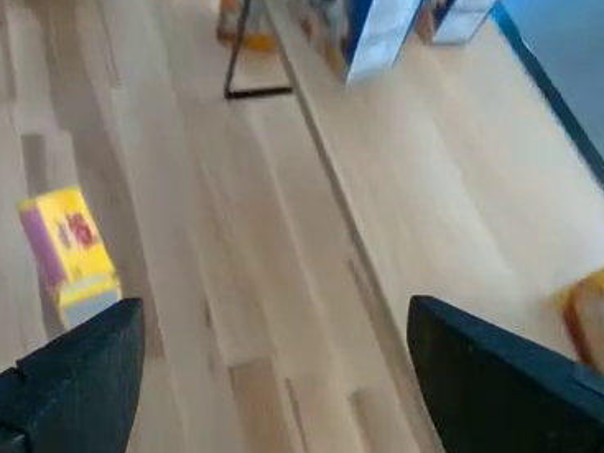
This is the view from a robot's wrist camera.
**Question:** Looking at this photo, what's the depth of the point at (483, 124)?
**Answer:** 0.412 m

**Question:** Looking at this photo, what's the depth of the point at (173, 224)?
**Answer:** 0.468 m

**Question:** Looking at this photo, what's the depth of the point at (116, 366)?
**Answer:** 0.084 m

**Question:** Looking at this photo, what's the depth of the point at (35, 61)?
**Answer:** 0.508 m

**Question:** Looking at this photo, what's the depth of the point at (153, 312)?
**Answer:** 0.426 m

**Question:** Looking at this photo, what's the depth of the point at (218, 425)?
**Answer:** 0.400 m

